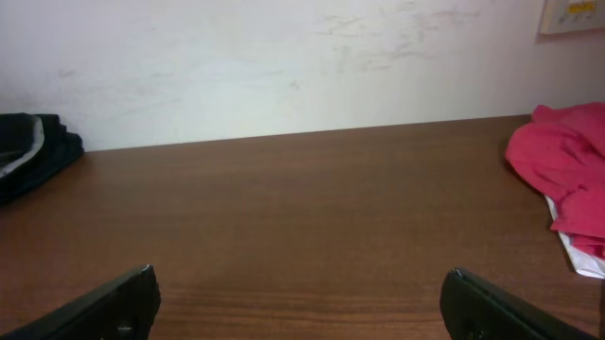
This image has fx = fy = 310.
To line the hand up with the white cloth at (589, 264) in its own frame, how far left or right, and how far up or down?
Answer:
0.261 meters right, 0.122 meters down
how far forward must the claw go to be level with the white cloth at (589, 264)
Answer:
0.145 meters
